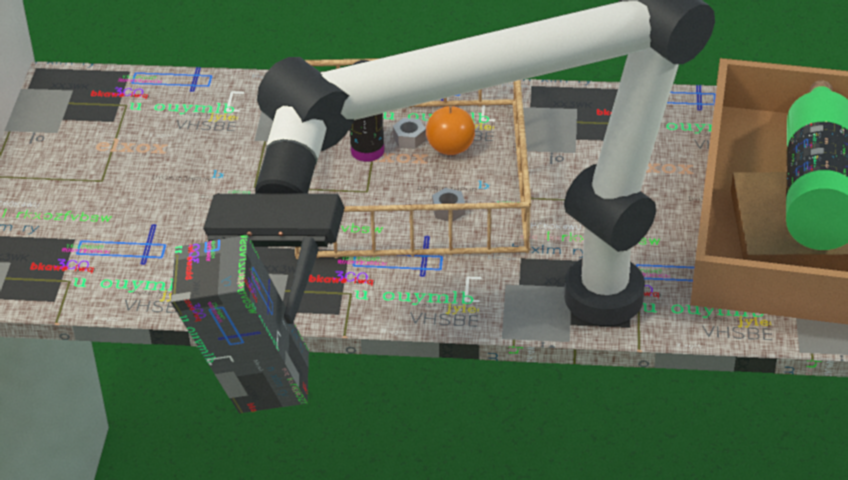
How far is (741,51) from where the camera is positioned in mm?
3888

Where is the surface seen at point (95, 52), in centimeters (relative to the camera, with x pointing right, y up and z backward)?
(-70.7, 40.4, -392.6)

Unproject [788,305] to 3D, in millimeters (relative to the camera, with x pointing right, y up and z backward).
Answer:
(434, -78, -2173)

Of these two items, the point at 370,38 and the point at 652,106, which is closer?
the point at 652,106

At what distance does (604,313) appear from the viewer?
216.3 cm

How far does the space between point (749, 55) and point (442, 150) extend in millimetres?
1649

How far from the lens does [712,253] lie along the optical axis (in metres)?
2.266

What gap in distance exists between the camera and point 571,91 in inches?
99.05

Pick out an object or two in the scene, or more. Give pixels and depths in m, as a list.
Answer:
- nut (448, 198): 2.340 m
- bottle (818, 168): 2.177 m

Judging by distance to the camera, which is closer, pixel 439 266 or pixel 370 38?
pixel 439 266

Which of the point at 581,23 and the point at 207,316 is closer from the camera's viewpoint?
the point at 207,316

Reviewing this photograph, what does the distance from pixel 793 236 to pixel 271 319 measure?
0.732 metres

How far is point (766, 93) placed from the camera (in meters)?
2.453

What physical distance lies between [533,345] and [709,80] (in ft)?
5.843

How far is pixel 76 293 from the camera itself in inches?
88.10

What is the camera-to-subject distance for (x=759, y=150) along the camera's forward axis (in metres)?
2.411

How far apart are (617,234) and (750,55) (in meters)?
1.900

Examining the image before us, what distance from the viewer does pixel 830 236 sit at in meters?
2.175
